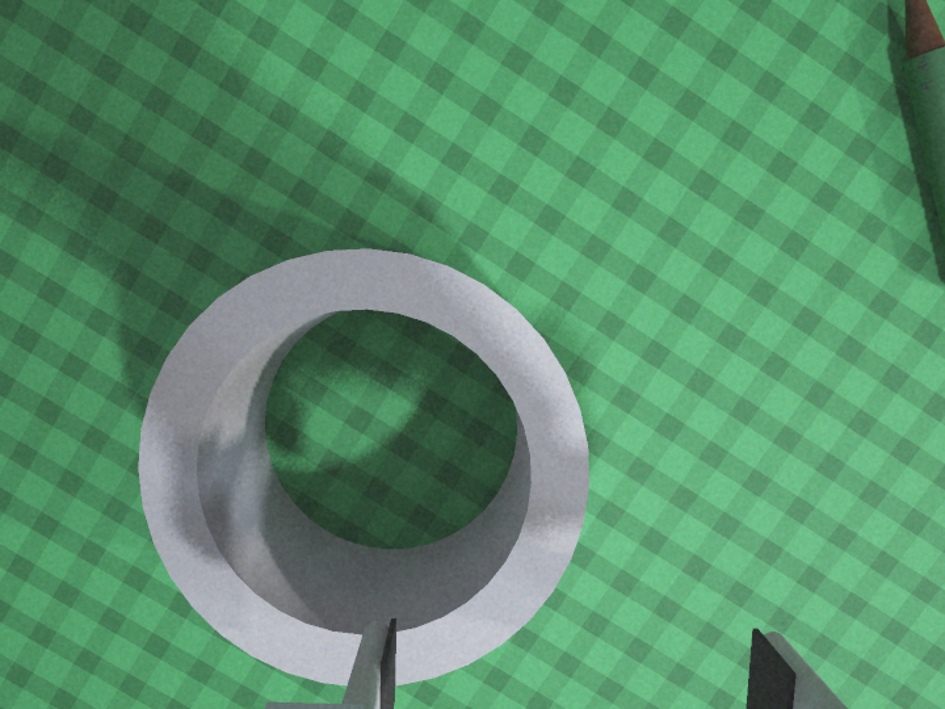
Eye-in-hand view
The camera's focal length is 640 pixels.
Query: How far away from the fingertips is the roll of tape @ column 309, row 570? I need it in centimeters.
Result: 7.4 cm
Query: Is it point column 574, row 520 or point column 870, row 403 that's closer to the gripper fingers?
Result: point column 574, row 520
Query: Tell me which way, left or right, the TCP should go for point column 226, row 214.
Result: left
Query: Would point column 226, row 214 remain out ahead of the end effector after it moves 3 cm forward?
Result: yes
Query: In the wrist-mounted camera's frame, is an up or a down shift needed to point at point column 226, row 214?
Result: up
